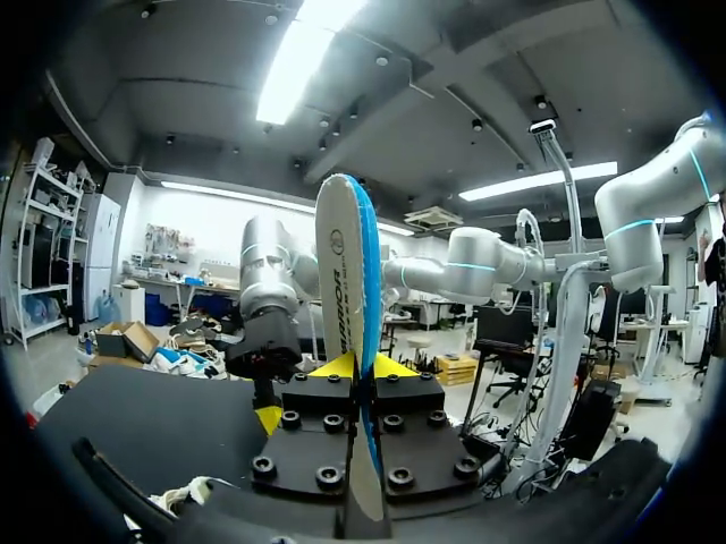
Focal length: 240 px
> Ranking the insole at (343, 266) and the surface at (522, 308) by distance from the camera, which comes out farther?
the surface at (522, 308)
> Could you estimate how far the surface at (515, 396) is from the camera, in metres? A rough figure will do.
around 1.89 metres
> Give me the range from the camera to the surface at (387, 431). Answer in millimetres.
around 63 millimetres
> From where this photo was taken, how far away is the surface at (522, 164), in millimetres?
around 3278 millimetres
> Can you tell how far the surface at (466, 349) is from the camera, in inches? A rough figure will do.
around 146 inches
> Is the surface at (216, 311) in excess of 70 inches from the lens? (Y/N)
Y
